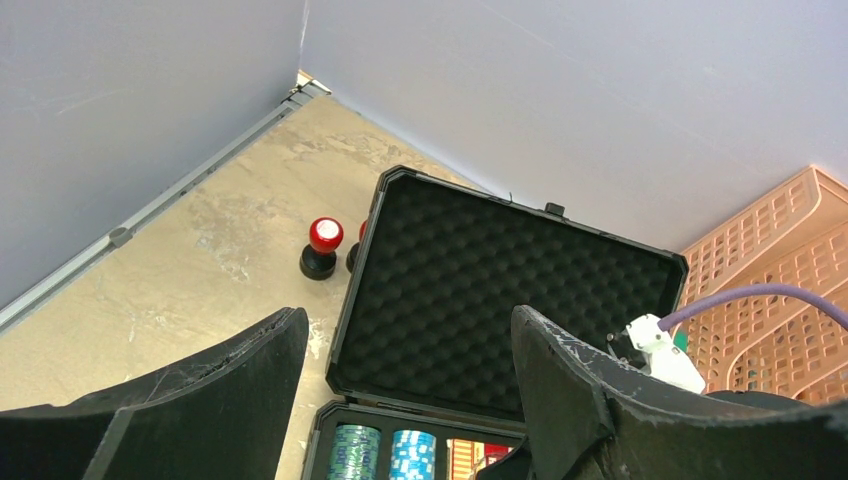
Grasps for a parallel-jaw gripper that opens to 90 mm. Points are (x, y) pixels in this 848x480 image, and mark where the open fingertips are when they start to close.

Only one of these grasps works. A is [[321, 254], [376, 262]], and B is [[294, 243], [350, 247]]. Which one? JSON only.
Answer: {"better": "B", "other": "finger_hits_object"}

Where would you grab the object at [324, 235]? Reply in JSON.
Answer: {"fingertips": [[298, 239], [347, 252]]}

